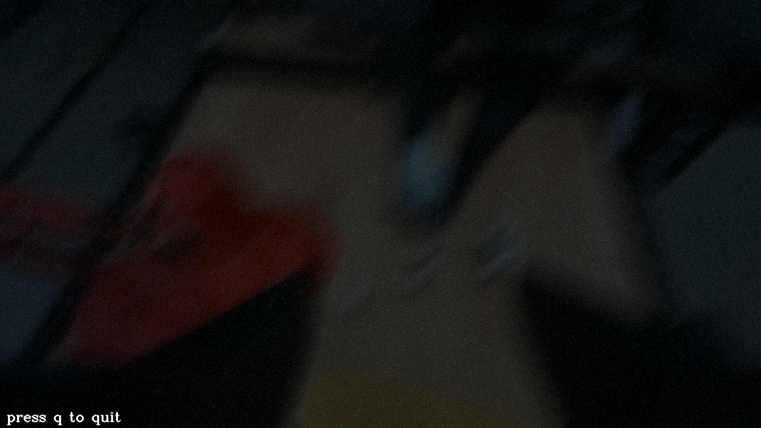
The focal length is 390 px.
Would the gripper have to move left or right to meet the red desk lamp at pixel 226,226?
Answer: Left
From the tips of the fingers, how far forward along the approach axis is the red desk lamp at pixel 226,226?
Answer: ~15.3cm
